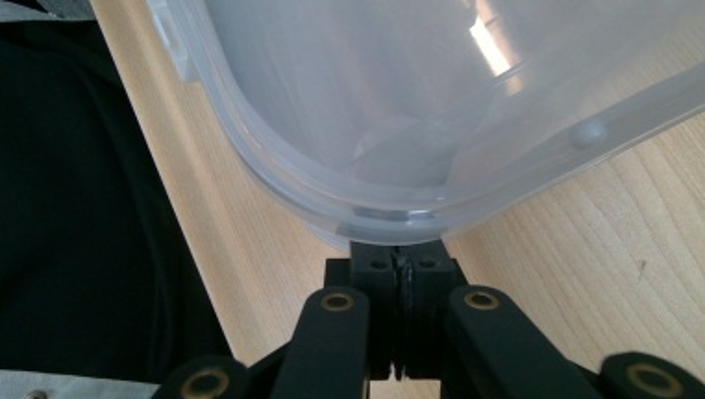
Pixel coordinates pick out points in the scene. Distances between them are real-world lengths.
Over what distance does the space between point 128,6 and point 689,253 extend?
0.369m

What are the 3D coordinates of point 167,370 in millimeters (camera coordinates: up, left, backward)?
(-107, 115, -247)

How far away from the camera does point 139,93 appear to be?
26.5cm

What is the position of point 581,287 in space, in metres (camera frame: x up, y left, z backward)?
(-0.045, -0.117, -0.203)

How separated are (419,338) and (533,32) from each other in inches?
7.90

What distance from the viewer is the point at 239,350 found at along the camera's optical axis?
22.8 centimetres

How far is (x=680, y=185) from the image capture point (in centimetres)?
20.3

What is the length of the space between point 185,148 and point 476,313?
23.0 cm

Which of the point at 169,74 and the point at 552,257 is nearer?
the point at 552,257

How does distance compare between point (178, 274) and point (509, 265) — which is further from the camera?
point (178, 274)

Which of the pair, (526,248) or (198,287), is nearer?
(526,248)

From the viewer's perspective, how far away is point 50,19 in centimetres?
35.7

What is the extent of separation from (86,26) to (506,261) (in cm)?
40.3

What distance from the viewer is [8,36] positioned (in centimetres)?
31.9

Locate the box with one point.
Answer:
[378,87]

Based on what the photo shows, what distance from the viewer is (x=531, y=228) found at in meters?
0.211

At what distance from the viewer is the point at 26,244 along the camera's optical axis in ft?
0.702

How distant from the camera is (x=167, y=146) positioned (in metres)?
0.256
